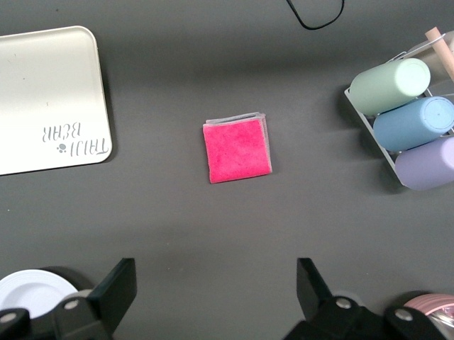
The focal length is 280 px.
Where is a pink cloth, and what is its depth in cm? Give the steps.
Pixel: (235, 139)
Edges: (233, 117), (241, 178)
Size in pixels = sqrt((241 - 233)^2 + (178 - 117)^2) = 62 px
Physical size: about 12.0 cm
Distance = focal length * physical size / size in pixels = 280 * 12.0 / 62 = 54.2 cm
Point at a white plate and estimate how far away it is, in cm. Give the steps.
Pixel: (54, 123)
Edges: (40, 31), (57, 167)
Size in pixels = sqrt((57 - 40)^2 + (167 - 31)^2) = 137 px
Physical size: about 26.9 cm
Distance = focal length * physical size / size in pixels = 280 * 26.9 / 137 = 55.0 cm
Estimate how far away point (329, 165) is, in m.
0.54
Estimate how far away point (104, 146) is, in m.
0.55
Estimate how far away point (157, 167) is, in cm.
55.1
